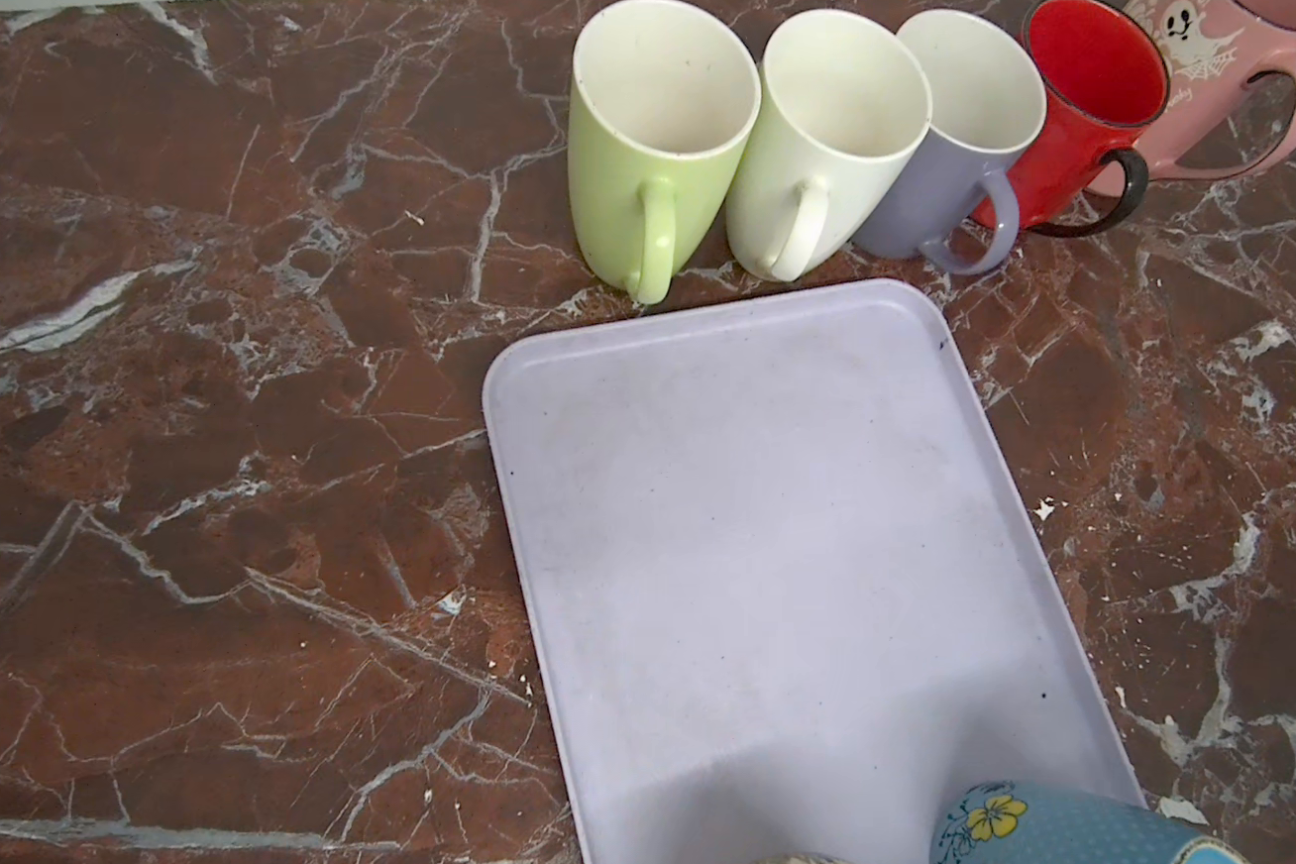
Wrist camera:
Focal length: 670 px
1. To push the handle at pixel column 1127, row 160 toward the green mug at pixel column 665, row 81, should I put my hand on the left or right side of the handle, as seen from the camera?
Right.
2. If someone at the camera is told to take the rightmost of the two, which do they pick, the green mug at pixel column 665, row 81 or the handle?
The handle.
